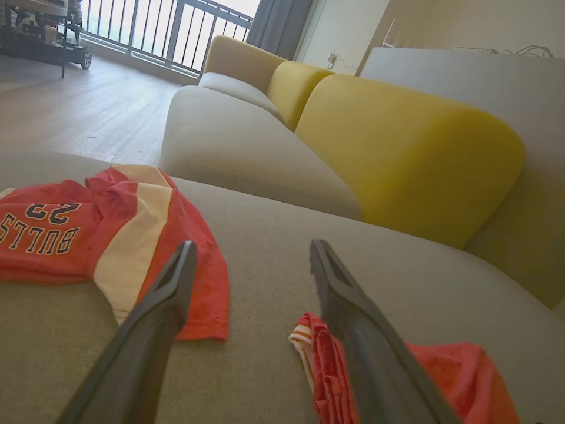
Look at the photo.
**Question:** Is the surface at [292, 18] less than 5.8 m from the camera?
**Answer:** Yes.

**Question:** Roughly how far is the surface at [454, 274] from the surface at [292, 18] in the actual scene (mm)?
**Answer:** Approximately 3677 mm.

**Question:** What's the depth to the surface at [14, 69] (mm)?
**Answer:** Approximately 1728 mm.

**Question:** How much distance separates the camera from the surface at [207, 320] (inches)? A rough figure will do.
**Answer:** Approximately 9 in.

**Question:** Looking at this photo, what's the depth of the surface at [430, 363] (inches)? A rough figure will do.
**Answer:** Approximately 10 in.

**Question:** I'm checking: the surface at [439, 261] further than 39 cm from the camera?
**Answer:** Yes.

